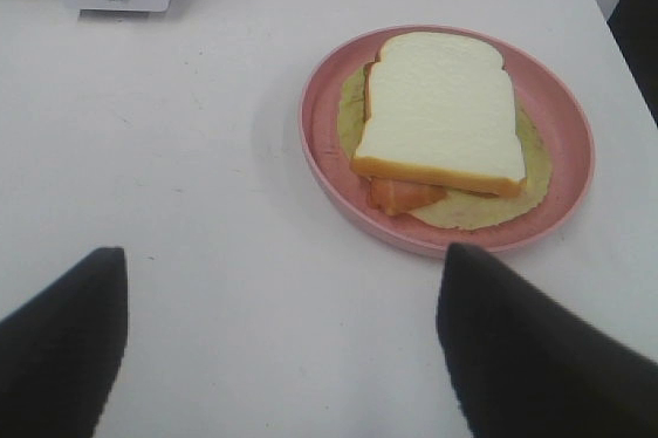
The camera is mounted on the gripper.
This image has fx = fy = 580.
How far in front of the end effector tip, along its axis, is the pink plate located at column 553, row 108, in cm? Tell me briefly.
Roughly 31.7 centimetres ahead of the tips.
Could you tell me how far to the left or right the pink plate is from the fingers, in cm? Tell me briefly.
Should be 21.0 centimetres to the right.
